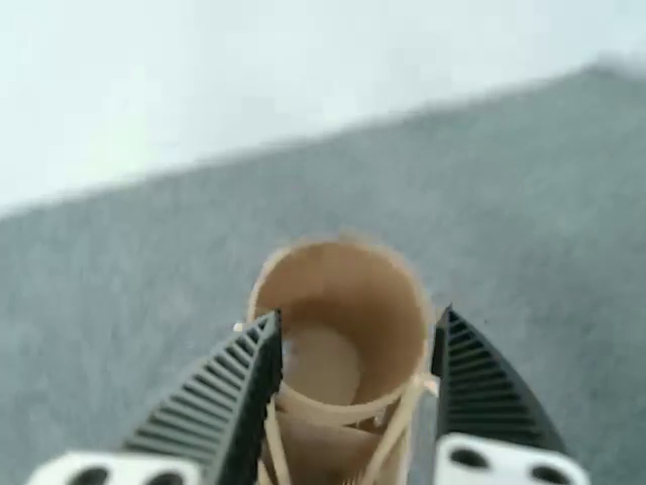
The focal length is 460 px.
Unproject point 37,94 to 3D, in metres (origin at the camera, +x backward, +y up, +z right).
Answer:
(-0.352, 0.109, -0.210)

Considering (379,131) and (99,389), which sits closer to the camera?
(99,389)

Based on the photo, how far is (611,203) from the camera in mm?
422

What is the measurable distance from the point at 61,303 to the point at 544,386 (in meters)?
0.35

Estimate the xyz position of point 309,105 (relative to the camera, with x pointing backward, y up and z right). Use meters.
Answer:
(-0.423, 0.121, -0.002)

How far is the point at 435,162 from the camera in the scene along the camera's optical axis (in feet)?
1.34

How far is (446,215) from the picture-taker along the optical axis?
386 mm

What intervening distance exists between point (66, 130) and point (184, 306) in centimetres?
18.2

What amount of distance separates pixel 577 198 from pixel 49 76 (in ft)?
1.48

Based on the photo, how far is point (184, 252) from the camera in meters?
0.35

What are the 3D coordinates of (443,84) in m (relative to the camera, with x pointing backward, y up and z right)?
(-0.450, 0.149, 0.129)

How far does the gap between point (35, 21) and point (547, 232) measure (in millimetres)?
421

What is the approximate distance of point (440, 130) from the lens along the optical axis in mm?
426

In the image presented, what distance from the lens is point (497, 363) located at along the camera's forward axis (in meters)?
0.10

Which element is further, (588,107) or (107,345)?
(588,107)

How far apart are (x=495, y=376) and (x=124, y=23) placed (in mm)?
336

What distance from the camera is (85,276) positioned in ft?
1.08

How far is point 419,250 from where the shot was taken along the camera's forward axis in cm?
36.9

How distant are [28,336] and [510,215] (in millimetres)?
381

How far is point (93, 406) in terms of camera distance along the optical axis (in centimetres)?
29.8
